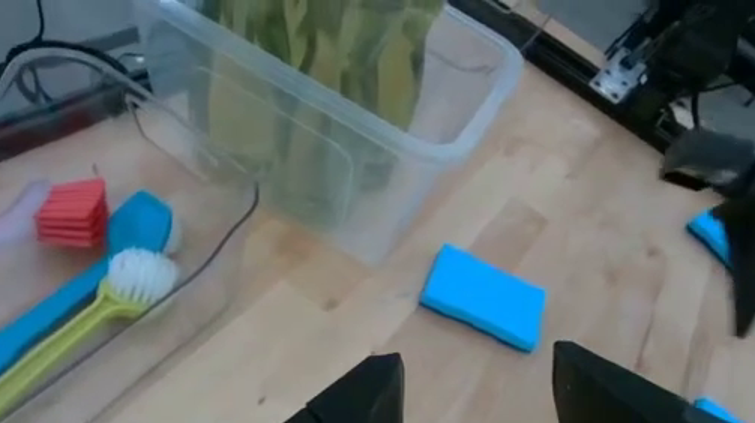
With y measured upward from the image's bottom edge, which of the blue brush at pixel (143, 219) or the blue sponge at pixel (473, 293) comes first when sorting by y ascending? the blue sponge
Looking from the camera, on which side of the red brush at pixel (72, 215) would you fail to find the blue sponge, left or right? left
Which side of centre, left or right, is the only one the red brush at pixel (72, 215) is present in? left
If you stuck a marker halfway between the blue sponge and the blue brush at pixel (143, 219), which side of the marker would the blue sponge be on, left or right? right
